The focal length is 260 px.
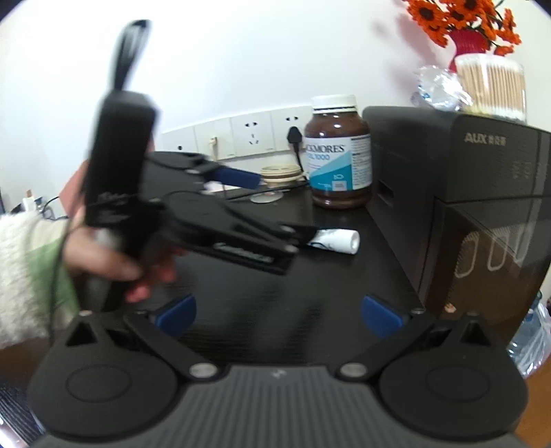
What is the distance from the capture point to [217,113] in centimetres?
48.8

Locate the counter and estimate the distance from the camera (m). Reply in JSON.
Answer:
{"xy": [261, 303], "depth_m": 0.219}

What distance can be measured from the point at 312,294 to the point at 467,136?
0.686 ft

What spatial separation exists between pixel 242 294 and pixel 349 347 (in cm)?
11.1

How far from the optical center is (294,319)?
0.197m

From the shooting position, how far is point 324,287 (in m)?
0.227

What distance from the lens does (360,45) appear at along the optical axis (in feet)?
1.298

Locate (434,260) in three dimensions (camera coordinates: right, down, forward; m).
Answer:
(0.173, 0.028, 0.242)

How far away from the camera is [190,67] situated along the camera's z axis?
44.2 cm

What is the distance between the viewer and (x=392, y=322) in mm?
94

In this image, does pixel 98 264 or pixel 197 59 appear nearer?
pixel 98 264

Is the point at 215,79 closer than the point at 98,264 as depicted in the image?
No

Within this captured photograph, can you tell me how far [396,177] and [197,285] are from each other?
0.944 feet

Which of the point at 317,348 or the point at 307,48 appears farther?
the point at 307,48

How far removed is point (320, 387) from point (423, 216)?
266mm

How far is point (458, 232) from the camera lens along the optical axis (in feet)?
0.732

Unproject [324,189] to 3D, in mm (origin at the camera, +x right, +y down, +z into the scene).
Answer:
(67, -65, 356)

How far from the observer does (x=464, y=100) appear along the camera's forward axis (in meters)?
0.154
